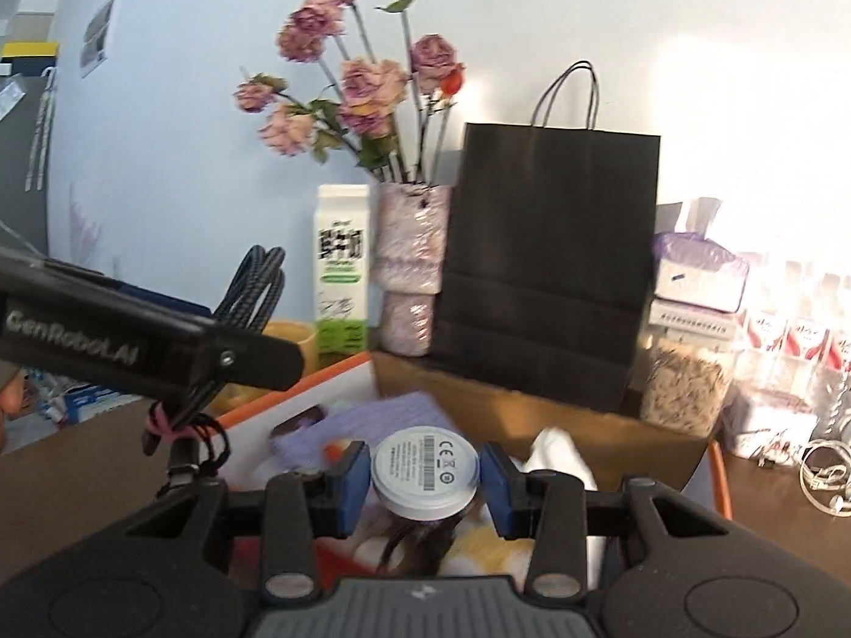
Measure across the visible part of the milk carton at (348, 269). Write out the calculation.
Real size ≈ 7.0 cm
Endpoints: (316, 269), (367, 269)
Size in the image = 367 − 316 = 51 px
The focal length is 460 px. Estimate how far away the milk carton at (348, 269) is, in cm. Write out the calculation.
Distance = focal length × real size ÷ size in the image = 460 × 7.0 ÷ 51 = 63.1 cm
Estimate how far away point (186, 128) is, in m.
0.969
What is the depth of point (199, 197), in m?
0.989
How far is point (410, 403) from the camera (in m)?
0.369
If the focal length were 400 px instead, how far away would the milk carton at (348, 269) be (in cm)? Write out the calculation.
Distance = focal length × real size ÷ size in the image = 400 × 7.0 ÷ 51 = 54.9 cm
